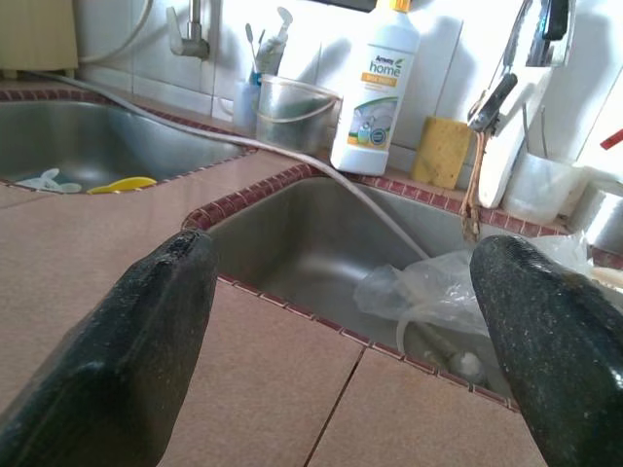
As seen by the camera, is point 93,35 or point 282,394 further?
point 93,35

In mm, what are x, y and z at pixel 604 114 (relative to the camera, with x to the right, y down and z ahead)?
(368, -142, 488)

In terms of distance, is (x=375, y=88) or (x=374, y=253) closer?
(x=375, y=88)

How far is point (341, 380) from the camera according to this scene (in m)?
0.205

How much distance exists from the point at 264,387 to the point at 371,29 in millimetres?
434

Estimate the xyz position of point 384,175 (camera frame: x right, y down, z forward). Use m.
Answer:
(0.105, -0.075, 0.566)

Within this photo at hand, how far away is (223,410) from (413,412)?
0.306 ft

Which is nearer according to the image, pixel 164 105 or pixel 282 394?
pixel 282 394

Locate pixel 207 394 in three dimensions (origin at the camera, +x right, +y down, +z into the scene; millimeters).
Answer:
(-48, 78, 182)

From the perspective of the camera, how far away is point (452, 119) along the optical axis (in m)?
0.561

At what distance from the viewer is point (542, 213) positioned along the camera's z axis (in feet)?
1.639

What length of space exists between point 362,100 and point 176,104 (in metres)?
0.409

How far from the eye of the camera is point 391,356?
22.9cm

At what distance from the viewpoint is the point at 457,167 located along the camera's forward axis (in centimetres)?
55.1

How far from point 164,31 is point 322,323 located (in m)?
0.674

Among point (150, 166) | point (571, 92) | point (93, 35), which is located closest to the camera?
point (571, 92)

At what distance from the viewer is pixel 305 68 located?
24.60 inches

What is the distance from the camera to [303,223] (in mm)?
561

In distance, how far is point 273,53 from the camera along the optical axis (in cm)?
57.1

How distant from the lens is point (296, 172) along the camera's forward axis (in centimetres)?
52.2

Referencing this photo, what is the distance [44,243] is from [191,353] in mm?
244

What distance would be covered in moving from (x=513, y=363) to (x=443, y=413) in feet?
0.444

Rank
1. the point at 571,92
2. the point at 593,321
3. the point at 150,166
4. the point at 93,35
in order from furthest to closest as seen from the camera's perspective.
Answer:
the point at 93,35 > the point at 150,166 > the point at 571,92 > the point at 593,321
